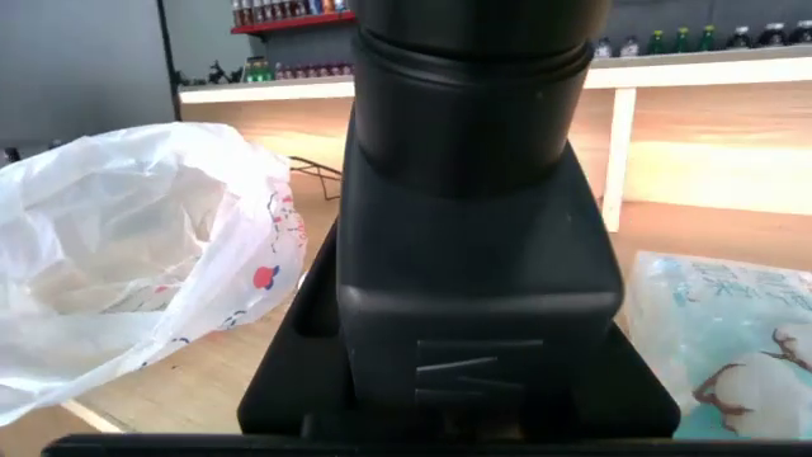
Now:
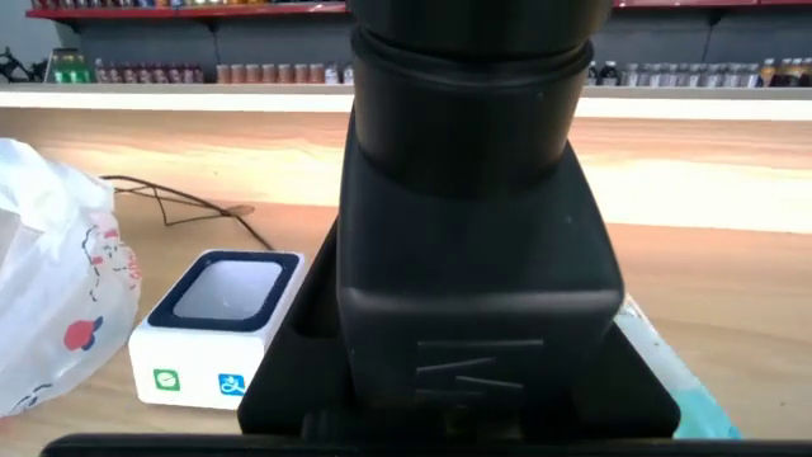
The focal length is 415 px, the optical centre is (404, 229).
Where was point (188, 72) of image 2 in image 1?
[346, 69]
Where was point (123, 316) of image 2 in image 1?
[293, 267]
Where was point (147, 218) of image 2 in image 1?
[311, 194]
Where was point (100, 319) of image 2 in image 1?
[278, 267]
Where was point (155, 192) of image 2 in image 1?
[318, 171]
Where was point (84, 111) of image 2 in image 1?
[268, 103]
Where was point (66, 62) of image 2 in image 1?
[255, 68]
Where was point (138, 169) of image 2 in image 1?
[307, 151]
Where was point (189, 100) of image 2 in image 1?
[348, 88]
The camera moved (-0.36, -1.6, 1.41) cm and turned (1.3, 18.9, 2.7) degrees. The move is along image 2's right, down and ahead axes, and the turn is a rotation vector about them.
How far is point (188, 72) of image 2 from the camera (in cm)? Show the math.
Same point in image 1: (346, 69)
Lens distortion: small
Without the rotation = (346, 69) rotated by (-1.3, -18.9, -2.7) degrees = (187, 69)
Disparity in y = 69 − 72 = -3 px, too small to triangulate
Depth ≈ 167.4 cm
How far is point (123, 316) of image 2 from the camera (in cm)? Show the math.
Same point in image 1: (293, 267)
Lens distortion: small
Without the rotation = (293, 267) rotated by (-1.3, -18.9, -2.7) degrees = (128, 293)
Disparity in y = 293 − 316 = -23 px
Pixels from centre = 293 − 229 = 64 px
Depth = (focal length × move down − pixels from centre × move ahead) ÷ disparity = (415 × (-1.6) − 64 × 1.41) ÷ (-23) = (-664 − 90.24) ÷ (-23) = -754.24 ÷ (-23) = 32.8 cm
